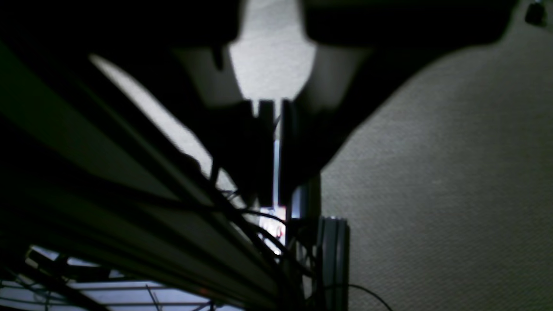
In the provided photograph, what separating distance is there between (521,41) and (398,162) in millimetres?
606

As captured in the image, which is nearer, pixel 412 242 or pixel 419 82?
pixel 412 242

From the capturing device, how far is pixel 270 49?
1029mm

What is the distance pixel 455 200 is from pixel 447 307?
0.222 m

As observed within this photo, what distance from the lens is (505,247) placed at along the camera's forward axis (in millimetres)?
502

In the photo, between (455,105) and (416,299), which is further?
(455,105)

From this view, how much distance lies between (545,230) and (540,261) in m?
0.068

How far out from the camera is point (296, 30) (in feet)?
3.518

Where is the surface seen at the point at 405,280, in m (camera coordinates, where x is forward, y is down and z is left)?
(0.501, 0.244, -0.250)

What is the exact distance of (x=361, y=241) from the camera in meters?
0.554

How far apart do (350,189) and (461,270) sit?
24.8 cm

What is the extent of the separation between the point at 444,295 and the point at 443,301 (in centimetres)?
1.1

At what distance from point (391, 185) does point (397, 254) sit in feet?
0.521

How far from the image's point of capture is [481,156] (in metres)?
0.617

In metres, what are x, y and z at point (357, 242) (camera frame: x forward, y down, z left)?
(0.554, 0.194, -0.178)

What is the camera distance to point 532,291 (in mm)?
450

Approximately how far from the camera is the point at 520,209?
0.535 metres

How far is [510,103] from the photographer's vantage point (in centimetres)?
68.4

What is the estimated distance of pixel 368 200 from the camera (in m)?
0.603

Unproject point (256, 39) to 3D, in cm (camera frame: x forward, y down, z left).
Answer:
(108.9, -50.2, 8.7)
